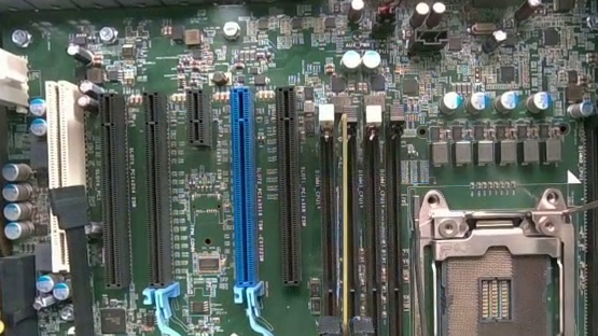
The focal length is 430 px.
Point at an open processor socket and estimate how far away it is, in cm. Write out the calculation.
Location: (496, 293)
Endpoints: (432, 298), (574, 290)
Span in pixels = sqrt((574 - 432)^2 + (298 - 290)^2) = 142 px
Actual span: about 6.7 cm
Depth = focal length * actual span / span in pixels = 430 * 6.7 / 142 = 20.3 cm
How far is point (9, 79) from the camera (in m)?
0.189
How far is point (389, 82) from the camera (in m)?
0.199
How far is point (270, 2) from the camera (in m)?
0.199
